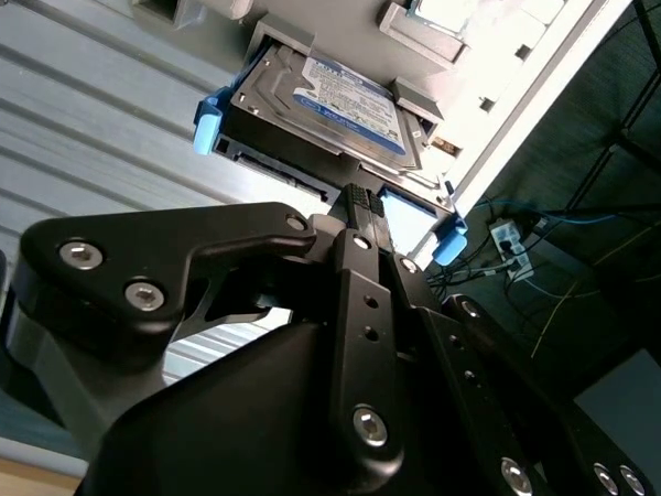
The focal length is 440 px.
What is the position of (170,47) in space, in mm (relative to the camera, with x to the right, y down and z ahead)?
(-109, -136, 295)

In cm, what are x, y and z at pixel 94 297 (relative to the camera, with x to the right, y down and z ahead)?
(-3.6, 0.7, 6.6)

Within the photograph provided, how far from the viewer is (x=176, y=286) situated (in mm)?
75

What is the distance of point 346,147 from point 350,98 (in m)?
0.066

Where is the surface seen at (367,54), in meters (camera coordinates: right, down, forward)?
(0.025, -0.128, 0.287)

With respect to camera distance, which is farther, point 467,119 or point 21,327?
point 467,119

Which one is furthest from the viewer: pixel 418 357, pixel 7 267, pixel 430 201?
pixel 7 267

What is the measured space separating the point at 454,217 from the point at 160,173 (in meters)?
0.253

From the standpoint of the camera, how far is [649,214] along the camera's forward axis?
1255mm

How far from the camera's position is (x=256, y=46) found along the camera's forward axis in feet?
0.826

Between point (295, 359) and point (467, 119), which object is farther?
point (467, 119)

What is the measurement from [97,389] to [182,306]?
1.7 centimetres

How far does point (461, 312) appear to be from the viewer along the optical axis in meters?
0.116

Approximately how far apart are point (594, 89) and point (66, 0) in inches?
46.34

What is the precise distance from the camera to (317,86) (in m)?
0.220

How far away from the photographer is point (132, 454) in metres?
0.053

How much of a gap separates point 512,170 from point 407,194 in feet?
3.777

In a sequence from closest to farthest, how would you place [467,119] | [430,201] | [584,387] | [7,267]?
[430,201]
[467,119]
[7,267]
[584,387]

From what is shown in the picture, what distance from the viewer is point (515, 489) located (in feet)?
0.209

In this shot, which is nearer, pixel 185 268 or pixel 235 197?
pixel 185 268

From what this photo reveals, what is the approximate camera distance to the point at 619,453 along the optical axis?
8.8 cm

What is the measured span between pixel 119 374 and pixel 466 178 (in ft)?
1.058

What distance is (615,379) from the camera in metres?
1.609
